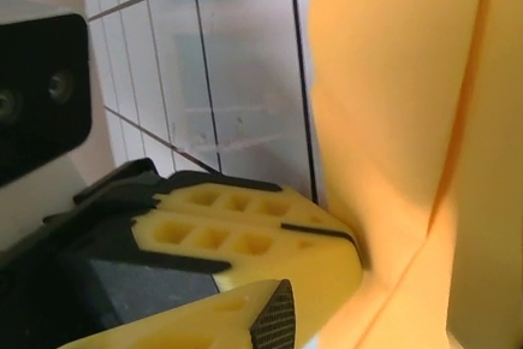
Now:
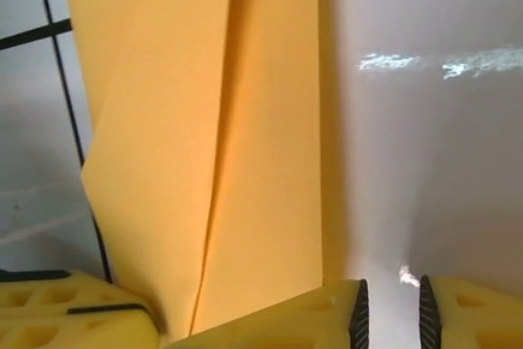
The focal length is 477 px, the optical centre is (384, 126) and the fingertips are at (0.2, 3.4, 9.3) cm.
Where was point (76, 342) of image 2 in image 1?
[288, 258]
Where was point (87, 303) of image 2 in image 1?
[298, 222]
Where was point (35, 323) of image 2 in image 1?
[252, 230]
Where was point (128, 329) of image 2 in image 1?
[334, 256]
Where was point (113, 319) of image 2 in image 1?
[322, 243]
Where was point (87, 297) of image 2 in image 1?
[297, 216]
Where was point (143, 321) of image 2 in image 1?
[349, 252]
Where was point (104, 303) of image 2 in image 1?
[313, 225]
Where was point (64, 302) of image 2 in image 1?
[277, 216]
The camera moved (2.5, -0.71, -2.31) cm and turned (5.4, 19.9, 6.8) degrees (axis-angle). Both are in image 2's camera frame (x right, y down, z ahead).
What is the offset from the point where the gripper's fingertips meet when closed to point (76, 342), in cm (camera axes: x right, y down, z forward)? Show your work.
Match in image 1: (288, 258)
Lens distortion: too large to triangulate
Estimated depth ≈ 13.1 cm
Right of the camera ≈ -8.6 cm
Down from the camera ≈ 6.0 cm
Offset = (right, down, depth) − fingertips = (-8.6, 6.0, 13.1) − (0.2, 3.4, 9.3) = (-8.8, 2.6, 3.8) cm
If I closed now, would that point be between the fingertips? no
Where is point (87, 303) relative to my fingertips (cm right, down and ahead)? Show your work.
Match in image 1: (298, 222)
Lens distortion: too large to triangulate
Estimated depth ≈ 14.8 cm
Right of the camera ≈ -9.4 cm
Down from the camera ≈ 5.6 cm
Offset = (right, down, depth) − fingertips = (-9.4, 5.6, 14.8) − (0.2, 3.4, 9.3) = (-9.6, 2.2, 5.5) cm
If I closed now, would that point be between the fingertips? no
